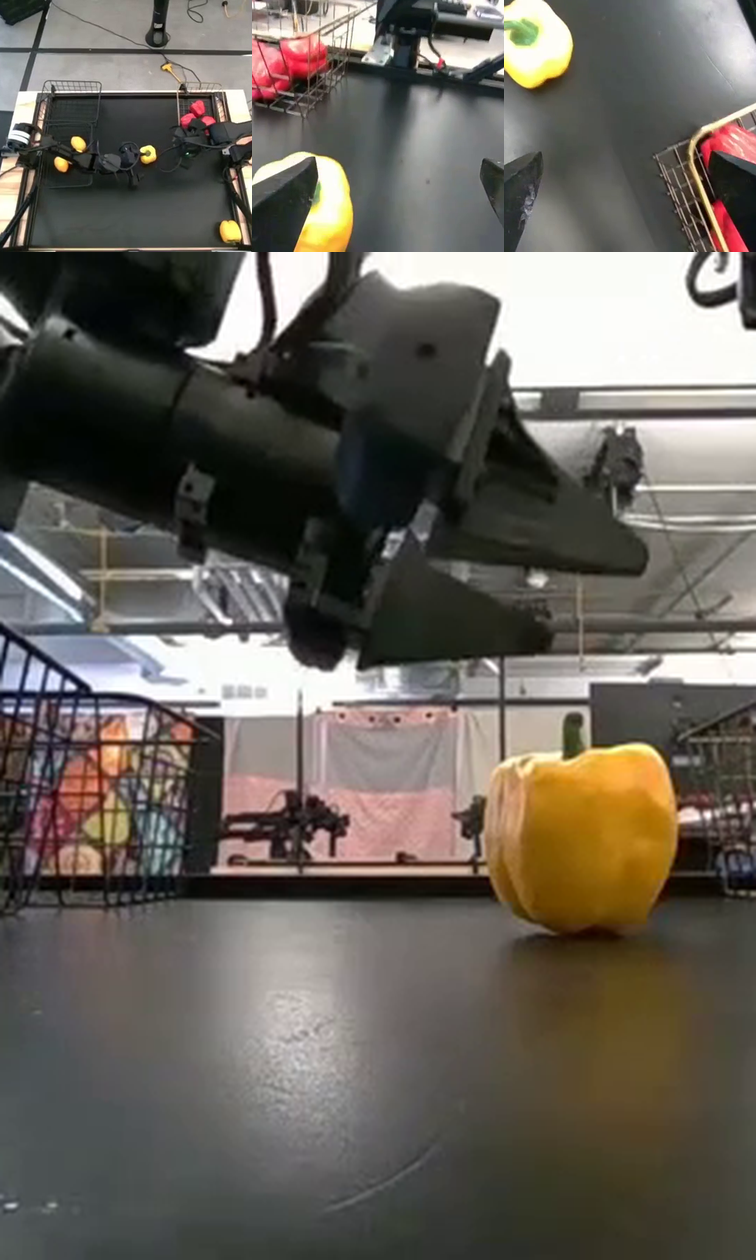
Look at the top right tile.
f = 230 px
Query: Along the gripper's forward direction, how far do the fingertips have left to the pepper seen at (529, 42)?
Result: Estimated 12.5 cm.
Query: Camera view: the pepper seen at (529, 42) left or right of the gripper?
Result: Left, no doubt.
